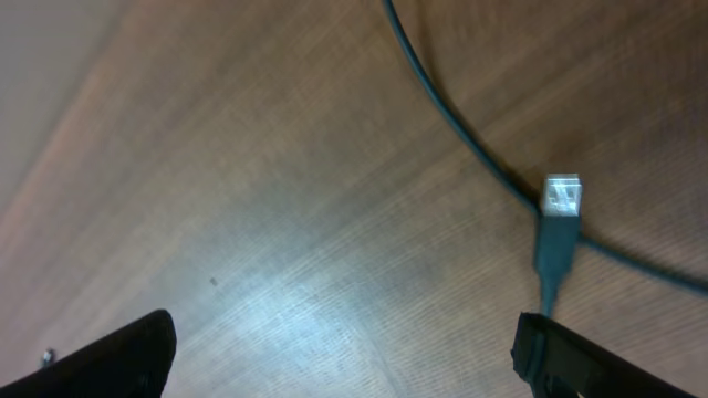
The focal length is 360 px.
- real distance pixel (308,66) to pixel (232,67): 5.5 cm
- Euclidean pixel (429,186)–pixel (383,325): 7.4 cm
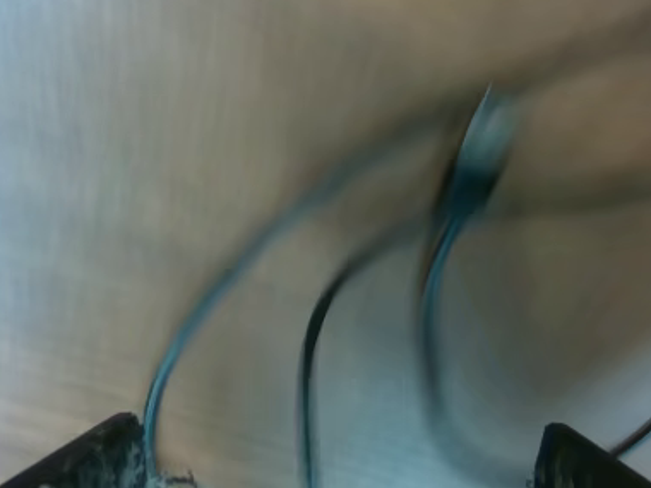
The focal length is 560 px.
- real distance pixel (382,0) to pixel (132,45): 6.4 cm
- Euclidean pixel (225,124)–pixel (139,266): 4.6 cm
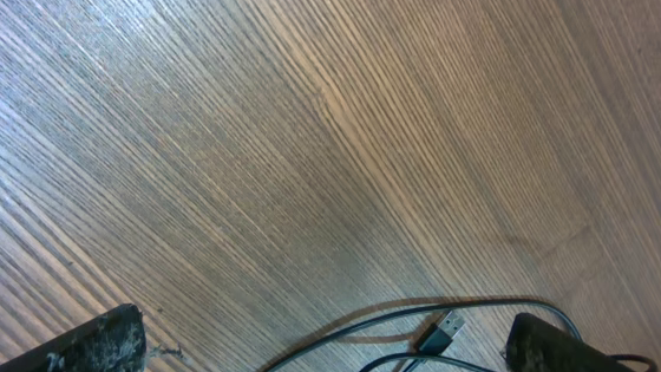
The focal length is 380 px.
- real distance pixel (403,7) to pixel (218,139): 10.6 cm
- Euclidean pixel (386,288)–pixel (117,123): 15.5 cm
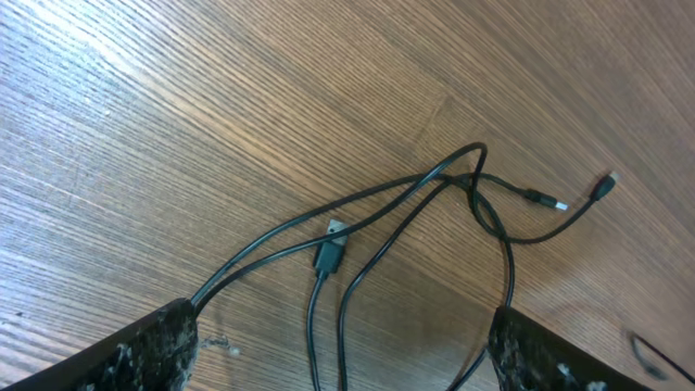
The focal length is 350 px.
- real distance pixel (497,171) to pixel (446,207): 4.6 cm
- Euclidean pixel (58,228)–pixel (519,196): 27.1 cm
